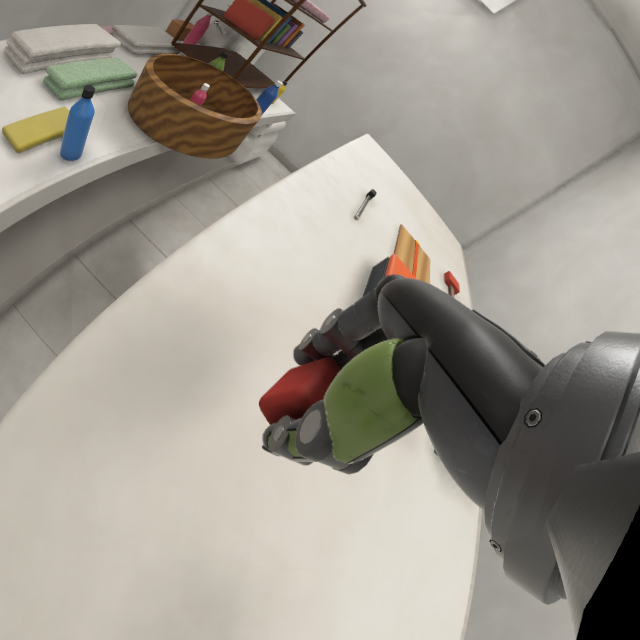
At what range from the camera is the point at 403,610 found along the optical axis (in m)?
0.259

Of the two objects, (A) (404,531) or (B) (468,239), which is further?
(B) (468,239)

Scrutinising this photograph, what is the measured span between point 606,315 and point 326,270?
1158mm

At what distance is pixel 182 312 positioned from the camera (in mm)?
268

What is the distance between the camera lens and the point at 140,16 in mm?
1228

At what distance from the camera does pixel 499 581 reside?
0.559 m

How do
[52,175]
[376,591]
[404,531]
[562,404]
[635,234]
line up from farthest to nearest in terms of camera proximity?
[635,234], [52,175], [404,531], [376,591], [562,404]

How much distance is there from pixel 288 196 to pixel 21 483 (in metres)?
0.493

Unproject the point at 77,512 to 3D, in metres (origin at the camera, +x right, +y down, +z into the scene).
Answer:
(-0.160, 0.127, 0.137)

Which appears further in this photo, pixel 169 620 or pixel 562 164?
pixel 562 164

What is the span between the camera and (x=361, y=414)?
9.0cm

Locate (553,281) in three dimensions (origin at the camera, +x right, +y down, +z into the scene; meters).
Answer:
(1.114, -0.184, 1.215)

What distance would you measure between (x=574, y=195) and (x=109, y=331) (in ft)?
7.548

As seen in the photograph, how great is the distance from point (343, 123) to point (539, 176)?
55.01 inches

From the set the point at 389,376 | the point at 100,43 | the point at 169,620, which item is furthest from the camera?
the point at 100,43

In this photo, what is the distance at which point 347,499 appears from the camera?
0.295 meters

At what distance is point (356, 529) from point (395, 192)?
93.2cm

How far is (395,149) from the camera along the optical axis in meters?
1.876

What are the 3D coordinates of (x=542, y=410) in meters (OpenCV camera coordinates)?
(0.042, 0.017, 0.047)

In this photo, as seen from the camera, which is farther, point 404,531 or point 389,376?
point 404,531

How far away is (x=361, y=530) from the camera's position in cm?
28.6

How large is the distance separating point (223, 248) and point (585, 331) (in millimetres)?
1267

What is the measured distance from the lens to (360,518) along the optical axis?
0.963 feet
